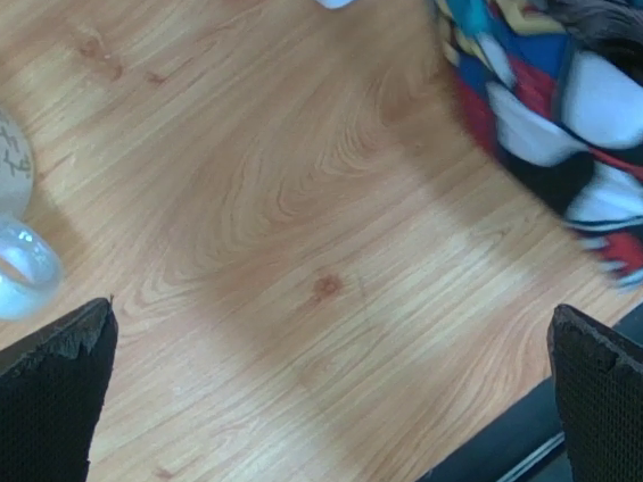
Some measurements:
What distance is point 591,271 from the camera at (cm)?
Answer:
41.0 cm.
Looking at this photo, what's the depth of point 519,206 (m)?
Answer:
0.404 m.
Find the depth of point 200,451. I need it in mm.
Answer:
394 mm.
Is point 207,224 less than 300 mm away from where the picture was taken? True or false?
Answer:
False.
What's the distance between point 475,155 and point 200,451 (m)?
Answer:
0.217 m.
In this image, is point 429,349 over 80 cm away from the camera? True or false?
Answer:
False.
